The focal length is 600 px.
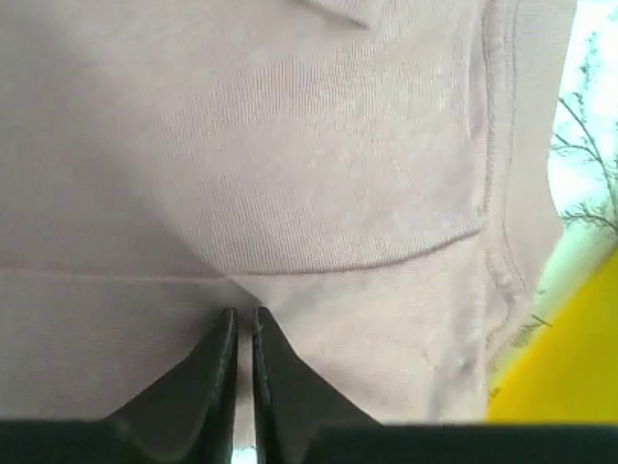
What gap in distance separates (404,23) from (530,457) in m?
0.128

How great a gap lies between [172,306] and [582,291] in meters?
0.161

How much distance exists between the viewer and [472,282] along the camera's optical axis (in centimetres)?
18.9

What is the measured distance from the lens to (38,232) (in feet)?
0.397

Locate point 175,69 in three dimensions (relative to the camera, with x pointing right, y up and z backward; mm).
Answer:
(-28, 34, -123)

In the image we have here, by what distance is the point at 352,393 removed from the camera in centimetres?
18.0

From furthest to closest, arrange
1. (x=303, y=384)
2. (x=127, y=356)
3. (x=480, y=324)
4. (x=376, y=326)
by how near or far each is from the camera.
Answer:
1. (x=480, y=324)
2. (x=376, y=326)
3. (x=127, y=356)
4. (x=303, y=384)

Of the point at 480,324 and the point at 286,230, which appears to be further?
the point at 480,324

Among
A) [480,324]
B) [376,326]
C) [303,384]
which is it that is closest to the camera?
[303,384]

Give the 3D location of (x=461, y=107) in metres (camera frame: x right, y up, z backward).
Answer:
(0.040, 0.033, -0.163)

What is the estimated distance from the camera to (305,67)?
0.456 feet

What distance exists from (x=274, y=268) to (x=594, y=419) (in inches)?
4.65

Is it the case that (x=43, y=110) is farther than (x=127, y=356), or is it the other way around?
(x=127, y=356)

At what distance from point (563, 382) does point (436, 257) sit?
2.98 inches

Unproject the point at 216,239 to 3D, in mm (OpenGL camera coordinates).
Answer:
(-22, -2, -141)

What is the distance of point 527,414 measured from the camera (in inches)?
8.39

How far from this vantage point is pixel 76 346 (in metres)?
0.134

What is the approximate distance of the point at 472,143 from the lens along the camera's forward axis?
17.0 cm

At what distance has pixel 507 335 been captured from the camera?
0.216 meters

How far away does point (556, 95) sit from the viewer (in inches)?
7.23

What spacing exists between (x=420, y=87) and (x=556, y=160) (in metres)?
0.067

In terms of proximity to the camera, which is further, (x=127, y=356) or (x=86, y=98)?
(x=127, y=356)

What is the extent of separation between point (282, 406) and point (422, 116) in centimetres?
9.6
